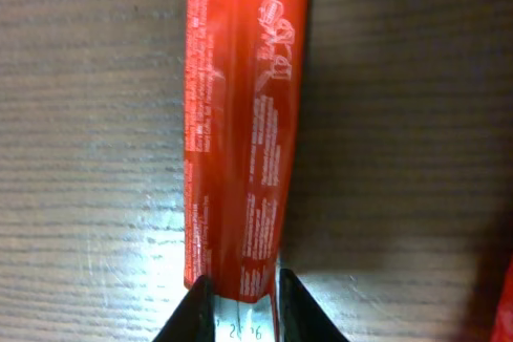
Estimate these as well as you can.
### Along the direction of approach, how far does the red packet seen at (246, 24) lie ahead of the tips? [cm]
Roughly 2.1 centimeters

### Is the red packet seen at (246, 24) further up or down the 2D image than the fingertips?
Up

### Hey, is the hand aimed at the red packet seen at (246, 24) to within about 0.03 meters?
No

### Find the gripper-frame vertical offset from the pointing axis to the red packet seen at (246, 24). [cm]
7.0 centimeters up

